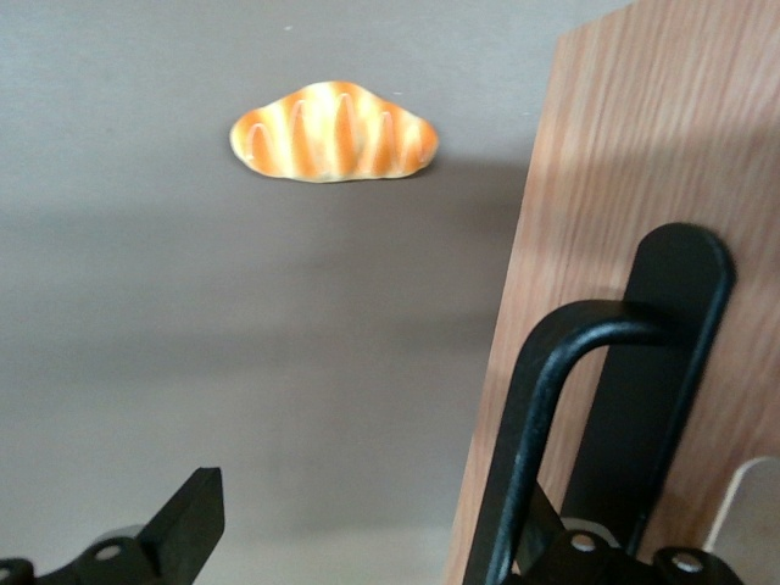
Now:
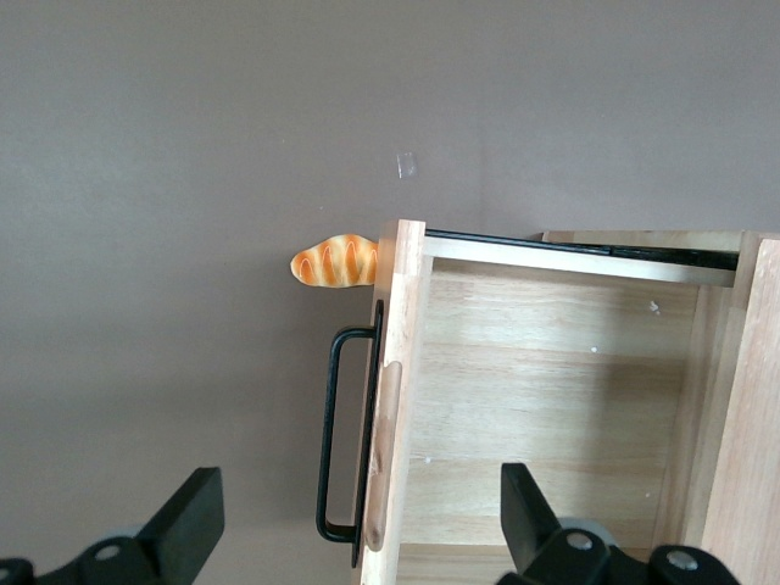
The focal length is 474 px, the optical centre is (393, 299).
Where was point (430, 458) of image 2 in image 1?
hidden
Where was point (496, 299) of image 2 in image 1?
hidden
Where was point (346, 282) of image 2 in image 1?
[335, 172]
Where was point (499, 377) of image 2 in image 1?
hidden
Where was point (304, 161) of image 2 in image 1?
out of view
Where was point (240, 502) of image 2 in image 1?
hidden
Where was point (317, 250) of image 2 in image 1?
[281, 108]
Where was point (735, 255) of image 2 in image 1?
out of view
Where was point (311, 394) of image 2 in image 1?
[274, 359]
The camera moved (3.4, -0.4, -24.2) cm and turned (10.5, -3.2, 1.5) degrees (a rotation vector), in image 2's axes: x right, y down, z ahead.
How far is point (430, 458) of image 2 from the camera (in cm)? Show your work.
In image 1: hidden, so can't triangulate
Depth ≈ 41.3 cm
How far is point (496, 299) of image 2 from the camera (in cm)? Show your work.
In image 1: hidden, so can't triangulate
Depth ≈ 39.7 cm
